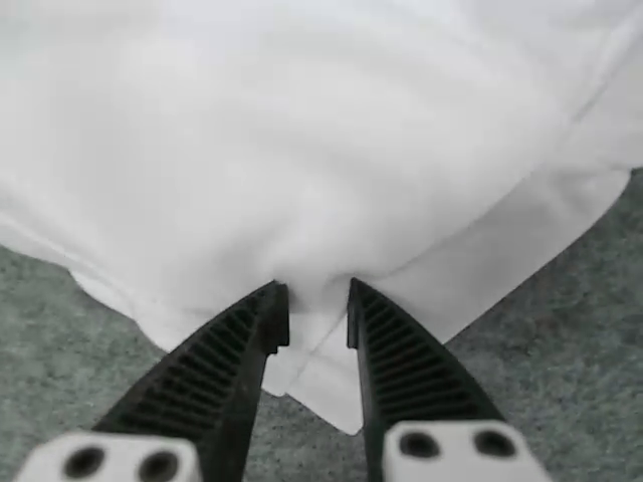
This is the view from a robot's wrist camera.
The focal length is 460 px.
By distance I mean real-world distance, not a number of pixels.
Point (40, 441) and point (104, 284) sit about 0.073 m from each other.
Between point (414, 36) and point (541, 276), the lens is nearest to point (414, 36).
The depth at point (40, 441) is 0.154 m.
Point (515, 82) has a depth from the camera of 0.095 m.
